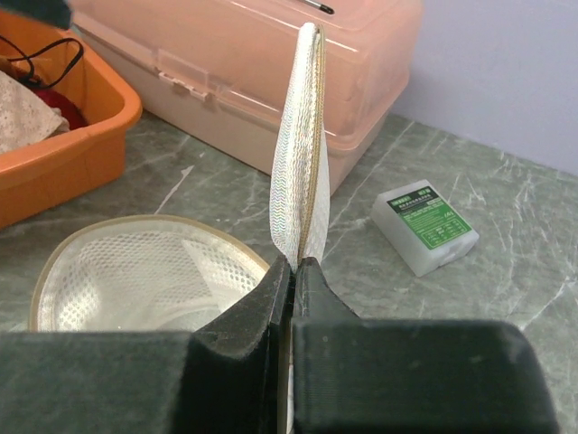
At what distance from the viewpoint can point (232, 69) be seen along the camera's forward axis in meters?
0.432

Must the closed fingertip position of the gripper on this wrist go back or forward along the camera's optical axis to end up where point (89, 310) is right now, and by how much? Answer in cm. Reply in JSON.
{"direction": "forward", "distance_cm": 13.1}

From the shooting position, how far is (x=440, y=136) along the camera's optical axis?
0.650 meters

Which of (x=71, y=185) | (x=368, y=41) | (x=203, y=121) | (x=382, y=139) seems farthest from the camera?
(x=382, y=139)

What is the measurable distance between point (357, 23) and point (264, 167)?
212 mm

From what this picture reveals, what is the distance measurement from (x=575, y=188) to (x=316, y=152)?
671 mm

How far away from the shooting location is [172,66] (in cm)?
45.9

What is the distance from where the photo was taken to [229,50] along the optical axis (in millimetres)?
421

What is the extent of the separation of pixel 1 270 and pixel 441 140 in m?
0.619

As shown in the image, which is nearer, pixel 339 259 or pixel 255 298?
pixel 255 298

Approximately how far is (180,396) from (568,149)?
758 millimetres

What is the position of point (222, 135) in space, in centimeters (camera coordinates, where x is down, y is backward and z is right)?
(-10.6, -51.4, -8.5)

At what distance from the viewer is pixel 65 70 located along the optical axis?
50.4 centimetres

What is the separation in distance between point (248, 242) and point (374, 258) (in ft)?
0.493

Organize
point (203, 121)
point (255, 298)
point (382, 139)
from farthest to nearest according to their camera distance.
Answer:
point (382, 139) > point (203, 121) > point (255, 298)

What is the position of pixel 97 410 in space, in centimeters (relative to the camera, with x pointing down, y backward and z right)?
(1.5, -3.1, -1.4)

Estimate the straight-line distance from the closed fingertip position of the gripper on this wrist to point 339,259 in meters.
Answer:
0.315

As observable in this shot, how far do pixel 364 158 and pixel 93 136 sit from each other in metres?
0.362

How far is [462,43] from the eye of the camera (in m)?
0.564

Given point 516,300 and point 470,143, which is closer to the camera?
point 516,300

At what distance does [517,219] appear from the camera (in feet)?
1.790

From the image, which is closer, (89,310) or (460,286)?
(89,310)

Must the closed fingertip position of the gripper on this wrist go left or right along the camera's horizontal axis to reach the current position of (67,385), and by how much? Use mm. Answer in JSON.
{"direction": "left", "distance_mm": 21}

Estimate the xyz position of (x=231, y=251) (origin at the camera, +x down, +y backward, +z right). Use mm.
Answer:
(25, -289, -41)

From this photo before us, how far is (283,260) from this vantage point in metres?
0.132

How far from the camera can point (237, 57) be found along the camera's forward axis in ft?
1.382

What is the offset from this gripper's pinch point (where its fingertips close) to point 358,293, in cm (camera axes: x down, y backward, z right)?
(6.7, -28.2, 7.4)
